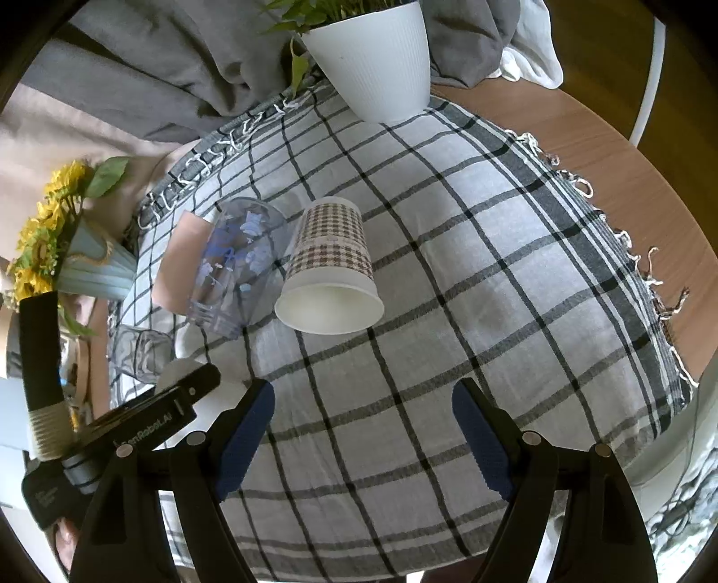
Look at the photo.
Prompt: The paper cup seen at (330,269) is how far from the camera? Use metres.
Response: 0.166

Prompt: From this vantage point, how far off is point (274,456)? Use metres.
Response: 0.203

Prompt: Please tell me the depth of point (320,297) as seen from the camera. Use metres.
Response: 0.189

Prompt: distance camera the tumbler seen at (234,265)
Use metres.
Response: 0.208

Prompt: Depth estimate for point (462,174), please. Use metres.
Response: 0.231

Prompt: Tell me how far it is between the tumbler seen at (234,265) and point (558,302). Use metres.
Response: 0.257

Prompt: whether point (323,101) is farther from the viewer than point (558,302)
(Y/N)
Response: Y

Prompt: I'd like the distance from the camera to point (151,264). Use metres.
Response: 0.373

